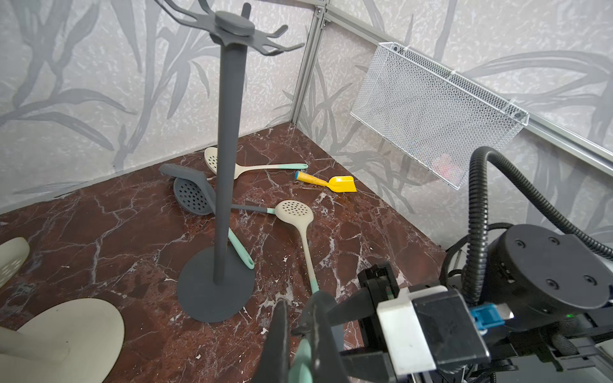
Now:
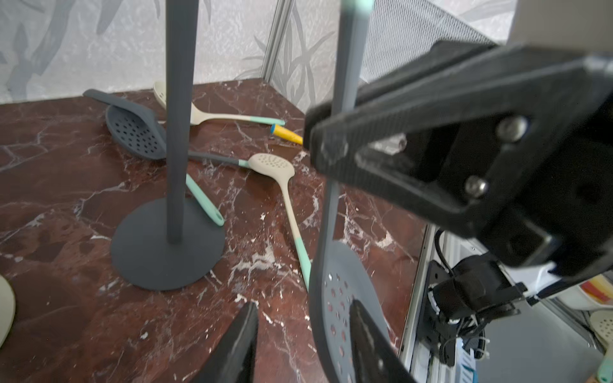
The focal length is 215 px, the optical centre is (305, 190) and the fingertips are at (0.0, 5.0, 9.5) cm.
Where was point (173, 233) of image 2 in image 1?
[217, 276]
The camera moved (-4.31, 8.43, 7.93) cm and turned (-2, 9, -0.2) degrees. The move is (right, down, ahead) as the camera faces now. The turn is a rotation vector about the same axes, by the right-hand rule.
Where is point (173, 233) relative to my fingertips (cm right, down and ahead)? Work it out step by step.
Same point in image 1: (217, 276)
Lens distortion: small, but non-square pixels can throw off triangulation
Depth: about 29.4 cm
Right of the camera: about -18.1 cm
Down from the camera: about 5.6 cm
Offset = (right, down, depth) - fingertips = (-18.1, 5.6, 29.4) - (0.0, 5.0, 9.5) = (-18.1, 0.6, 19.9) cm
Between the fingers? no
